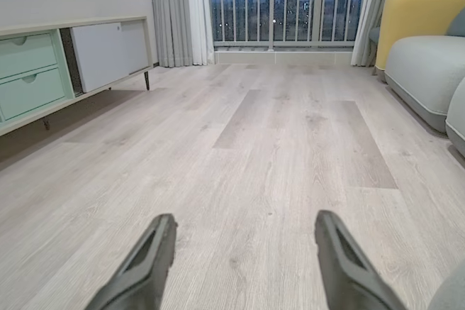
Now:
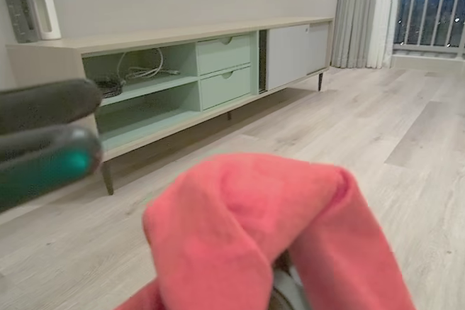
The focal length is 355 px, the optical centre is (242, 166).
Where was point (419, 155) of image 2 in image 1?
[243, 135]
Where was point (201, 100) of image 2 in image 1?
[0, 109]
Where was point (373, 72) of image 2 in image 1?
[199, 68]
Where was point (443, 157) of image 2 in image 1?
[263, 134]
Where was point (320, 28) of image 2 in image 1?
[134, 26]
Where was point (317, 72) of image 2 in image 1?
[140, 70]
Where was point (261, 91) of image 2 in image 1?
[78, 94]
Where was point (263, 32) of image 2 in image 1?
[65, 30]
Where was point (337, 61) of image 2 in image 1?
[164, 61]
